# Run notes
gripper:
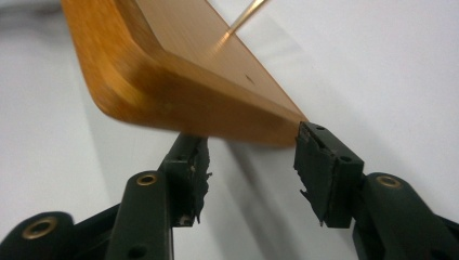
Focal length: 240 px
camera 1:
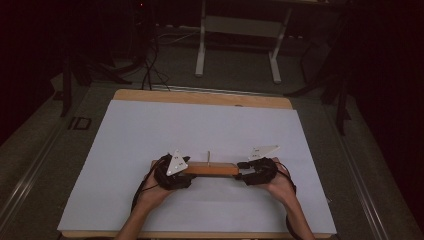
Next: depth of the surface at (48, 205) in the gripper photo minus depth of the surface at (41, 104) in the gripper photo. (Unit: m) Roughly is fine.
Just about -0.04 m.
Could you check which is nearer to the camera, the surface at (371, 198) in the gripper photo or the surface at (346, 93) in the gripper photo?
It's the surface at (371, 198) in the gripper photo.
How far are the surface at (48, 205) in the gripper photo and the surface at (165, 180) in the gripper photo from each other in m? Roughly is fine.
Roughly 0.13 m.
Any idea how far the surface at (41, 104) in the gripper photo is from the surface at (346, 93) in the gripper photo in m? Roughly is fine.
Approximately 0.23 m.
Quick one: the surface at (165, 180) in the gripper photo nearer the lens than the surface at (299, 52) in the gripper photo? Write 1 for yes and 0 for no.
1
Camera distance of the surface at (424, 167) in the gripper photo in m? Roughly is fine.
0.14 m, roughly.
